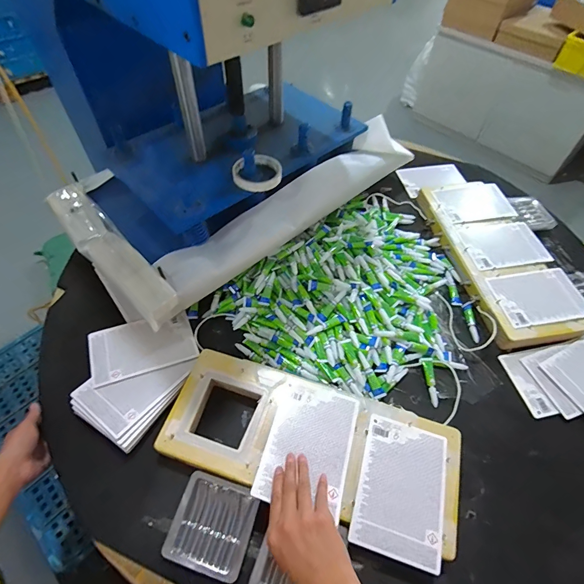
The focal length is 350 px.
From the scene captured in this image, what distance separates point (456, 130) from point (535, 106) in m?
0.48

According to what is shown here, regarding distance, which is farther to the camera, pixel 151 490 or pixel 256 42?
pixel 151 490

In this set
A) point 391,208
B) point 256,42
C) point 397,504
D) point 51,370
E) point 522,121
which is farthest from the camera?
point 522,121

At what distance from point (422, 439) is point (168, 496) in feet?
1.23

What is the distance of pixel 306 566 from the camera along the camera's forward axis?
374 millimetres

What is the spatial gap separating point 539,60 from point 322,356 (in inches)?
88.98

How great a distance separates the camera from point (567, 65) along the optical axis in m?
1.79

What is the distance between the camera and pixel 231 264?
2.118ft

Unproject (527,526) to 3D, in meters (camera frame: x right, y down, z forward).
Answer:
(0.337, 0.336, 0.507)

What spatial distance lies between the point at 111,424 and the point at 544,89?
255.6cm

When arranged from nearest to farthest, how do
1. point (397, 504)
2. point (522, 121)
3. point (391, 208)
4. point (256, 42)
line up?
point (256, 42) < point (397, 504) < point (391, 208) < point (522, 121)

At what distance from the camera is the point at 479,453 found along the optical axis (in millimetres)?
559

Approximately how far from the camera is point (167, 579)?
46.1 cm

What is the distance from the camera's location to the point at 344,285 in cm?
66.6

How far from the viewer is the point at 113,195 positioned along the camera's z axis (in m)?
0.71

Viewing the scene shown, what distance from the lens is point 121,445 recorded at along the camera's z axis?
0.52 metres

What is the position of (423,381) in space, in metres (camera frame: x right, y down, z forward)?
(0.228, 0.156, 0.613)

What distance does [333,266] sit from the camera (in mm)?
702

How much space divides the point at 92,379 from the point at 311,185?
20.67 inches

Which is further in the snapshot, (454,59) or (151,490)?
(454,59)

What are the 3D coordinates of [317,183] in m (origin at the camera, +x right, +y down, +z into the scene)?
(0.052, -0.221, 0.718)

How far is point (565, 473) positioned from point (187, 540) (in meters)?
0.57

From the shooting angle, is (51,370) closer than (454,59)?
Yes
